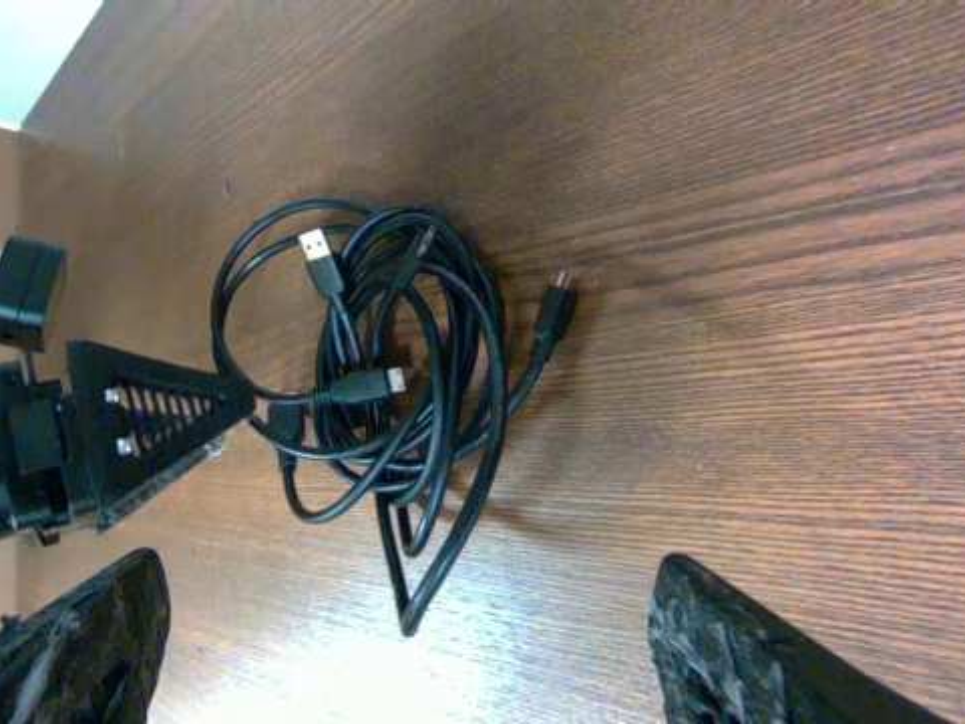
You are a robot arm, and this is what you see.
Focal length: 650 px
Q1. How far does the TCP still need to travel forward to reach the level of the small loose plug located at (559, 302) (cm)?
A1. 16.0 cm from the fingertips.

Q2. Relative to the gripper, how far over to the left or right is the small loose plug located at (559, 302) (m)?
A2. It comes to 0.056 m right.

